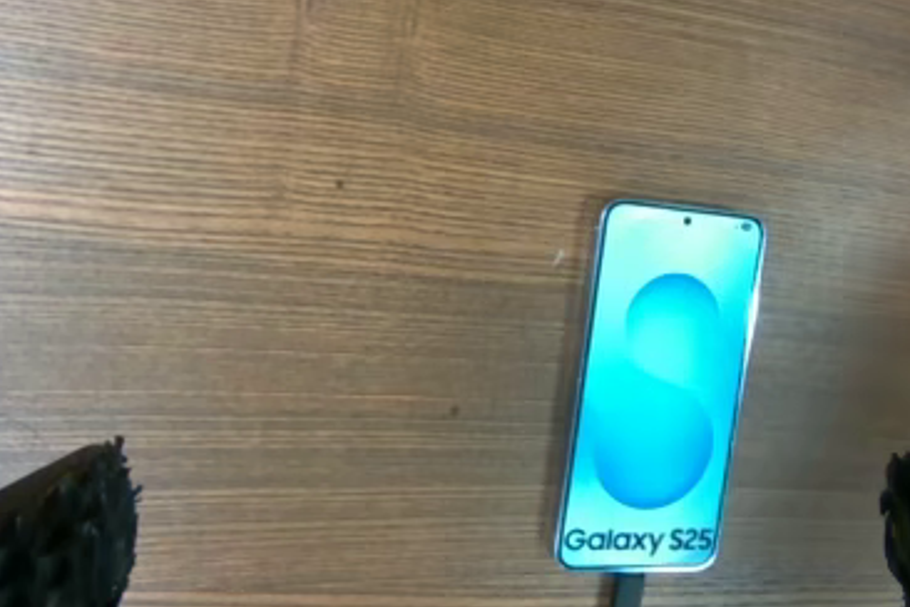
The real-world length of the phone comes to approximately 14.5 centimeters.
